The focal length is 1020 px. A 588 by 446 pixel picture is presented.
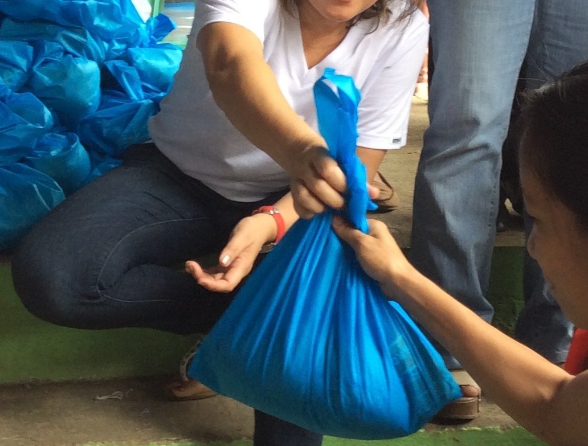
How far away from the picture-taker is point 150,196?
1.90m

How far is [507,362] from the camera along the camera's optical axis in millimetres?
1243

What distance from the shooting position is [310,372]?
1375 millimetres

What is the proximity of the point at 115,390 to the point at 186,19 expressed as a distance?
3299 millimetres

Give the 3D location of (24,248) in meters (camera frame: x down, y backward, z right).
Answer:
(0.04, -1.81, -0.48)

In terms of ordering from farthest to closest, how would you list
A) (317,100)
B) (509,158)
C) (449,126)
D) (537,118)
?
(509,158), (449,126), (317,100), (537,118)

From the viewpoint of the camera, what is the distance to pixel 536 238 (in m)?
1.06

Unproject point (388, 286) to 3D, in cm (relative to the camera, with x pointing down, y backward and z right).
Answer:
(8, -135, 12)

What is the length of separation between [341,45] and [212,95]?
0.30 metres

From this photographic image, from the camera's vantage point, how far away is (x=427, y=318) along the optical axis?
129cm

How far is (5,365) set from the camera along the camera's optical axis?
2071 millimetres

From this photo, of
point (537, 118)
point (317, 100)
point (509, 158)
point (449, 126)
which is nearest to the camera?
point (537, 118)

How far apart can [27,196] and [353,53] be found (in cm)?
73

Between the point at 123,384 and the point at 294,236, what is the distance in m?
0.83

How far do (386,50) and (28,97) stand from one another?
0.83m

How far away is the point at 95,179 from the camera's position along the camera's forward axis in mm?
2101

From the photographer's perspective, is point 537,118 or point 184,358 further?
point 184,358

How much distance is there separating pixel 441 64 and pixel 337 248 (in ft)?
2.13

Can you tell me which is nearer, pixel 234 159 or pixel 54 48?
pixel 234 159

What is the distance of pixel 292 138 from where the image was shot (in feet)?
4.64

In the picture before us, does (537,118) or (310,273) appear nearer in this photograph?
(537,118)

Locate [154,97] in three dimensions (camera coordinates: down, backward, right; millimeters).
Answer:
(-312, -2527, -348)

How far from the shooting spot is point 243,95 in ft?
5.04
